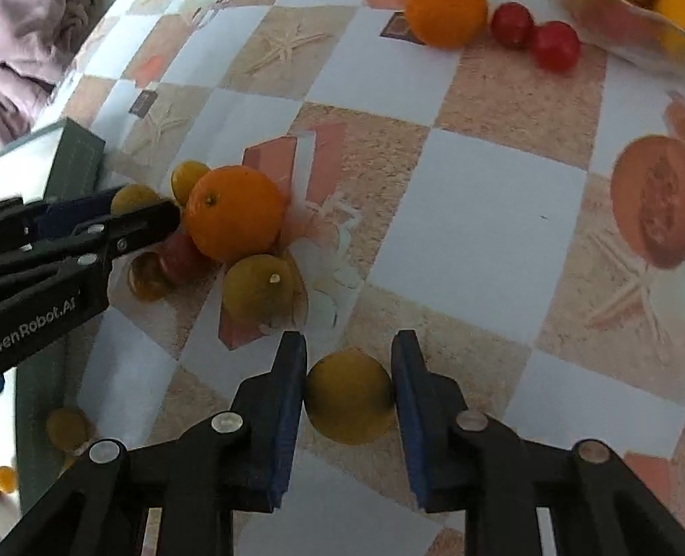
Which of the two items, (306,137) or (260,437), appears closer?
(260,437)

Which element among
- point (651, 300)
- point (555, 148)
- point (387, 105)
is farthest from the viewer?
point (387, 105)

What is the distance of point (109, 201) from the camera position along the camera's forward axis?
17.7 cm

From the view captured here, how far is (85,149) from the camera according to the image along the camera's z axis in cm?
21.2

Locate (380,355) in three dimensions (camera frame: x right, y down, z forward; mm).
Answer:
(13, 27, 139)

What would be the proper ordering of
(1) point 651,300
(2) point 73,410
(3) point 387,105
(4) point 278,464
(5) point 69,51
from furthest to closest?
(5) point 69,51, (2) point 73,410, (3) point 387,105, (1) point 651,300, (4) point 278,464

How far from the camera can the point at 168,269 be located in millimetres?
167

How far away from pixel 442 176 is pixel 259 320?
85 mm

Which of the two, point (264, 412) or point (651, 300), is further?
point (651, 300)

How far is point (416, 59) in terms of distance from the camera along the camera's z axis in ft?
0.53

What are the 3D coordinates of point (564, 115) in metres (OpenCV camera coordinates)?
(0.085, -0.060, 0.131)

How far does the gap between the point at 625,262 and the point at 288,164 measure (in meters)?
0.14

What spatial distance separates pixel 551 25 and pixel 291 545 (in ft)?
0.74

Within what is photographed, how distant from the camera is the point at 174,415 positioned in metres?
0.17

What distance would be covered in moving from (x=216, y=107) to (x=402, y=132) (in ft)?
0.35

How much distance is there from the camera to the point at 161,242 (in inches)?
6.64

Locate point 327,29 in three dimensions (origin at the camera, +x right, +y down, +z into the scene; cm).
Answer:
(-0.8, -12.7, 18.4)

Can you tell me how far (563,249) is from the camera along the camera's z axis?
0.12 m

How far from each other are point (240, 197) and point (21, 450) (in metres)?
0.19

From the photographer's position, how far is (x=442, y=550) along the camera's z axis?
0.12 meters

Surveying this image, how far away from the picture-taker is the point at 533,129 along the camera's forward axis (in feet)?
0.44

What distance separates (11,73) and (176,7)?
41.5 cm

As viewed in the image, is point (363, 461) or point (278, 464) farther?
point (363, 461)
